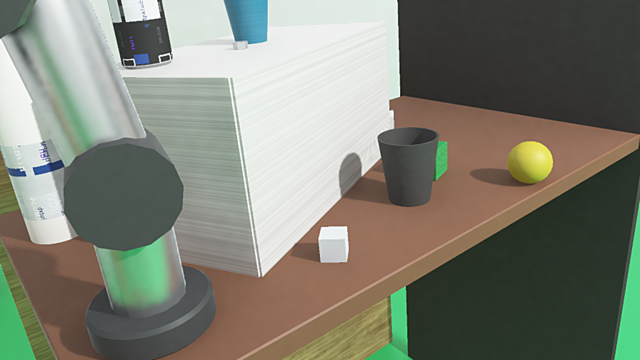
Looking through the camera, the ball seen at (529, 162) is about 78 centimeters away.
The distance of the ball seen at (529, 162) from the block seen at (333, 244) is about 35 centimeters.
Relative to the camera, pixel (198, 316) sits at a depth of 53 centimeters.
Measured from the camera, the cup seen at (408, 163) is 74 centimeters away.
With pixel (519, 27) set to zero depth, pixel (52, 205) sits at -36 centimeters.
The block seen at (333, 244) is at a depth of 64 centimeters.
